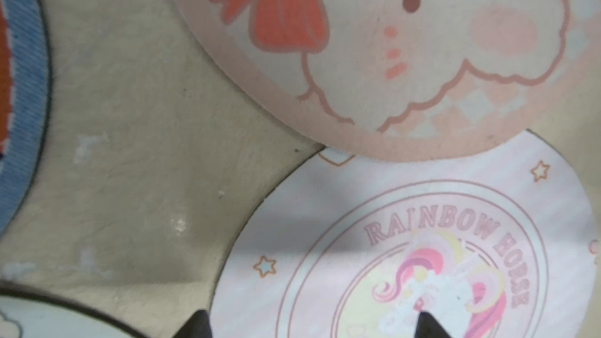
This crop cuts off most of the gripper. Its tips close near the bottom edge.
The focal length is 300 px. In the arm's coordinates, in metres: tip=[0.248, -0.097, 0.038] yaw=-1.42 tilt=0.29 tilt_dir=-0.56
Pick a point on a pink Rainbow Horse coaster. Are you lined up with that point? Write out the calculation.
Pink Rainbow Horse coaster: pixel (405, 270)
Spot straight below the gripper: (314, 282)
Error right in the picture: about 0.038 m
Error up in the picture: about 0.000 m
Picture right, in the arm's axes = (cos(yaw), sin(yaw)) = (cos(-1.42), sin(-1.42)) = (0.150, -0.989)
Picture up, in the arm's axes = (-sin(yaw), cos(yaw)) = (0.989, 0.150)
Move = error right * picture right + error up * picture up = 0.038 * (0.150, -0.989) + 0.000 * (0.989, 0.150) = (0.006, -0.038) m
Target = tip + move = (0.248, -0.097) + (0.006, -0.038) = (0.254, -0.135) m
Distance to move = sqrt(0.006^2 + (-0.038)^2) = 0.038 m
Lined up (within 0.02 m)? 0.038 >= 0.02, so no
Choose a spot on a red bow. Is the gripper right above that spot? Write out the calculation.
Red bow: pixel (288, 6)
Spot straight below the gripper: (314, 282)
Error right in the picture: about -0.007 m
Error up in the picture: about 0.092 m
Picture right, in the arm's axes = (cos(yaw), sin(yaw)) = (cos(-1.42), sin(-1.42)) = (0.150, -0.989)
Picture up, in the arm's axes = (-sin(yaw), cos(yaw)) = (0.989, 0.150)
Move = error right * picture right + error up * picture up = -0.007 * (0.150, -0.989) + 0.092 * (0.989, 0.150) = (0.090, 0.021) m
Target = tip + move = (0.248, -0.097) + (0.090, 0.021) = (0.338, -0.076) m
Distance to move = sqrt(0.090^2 + 0.021^2) = 0.092 m
Lined up (within 0.02 m)? 0.092 >= 0.02, so no
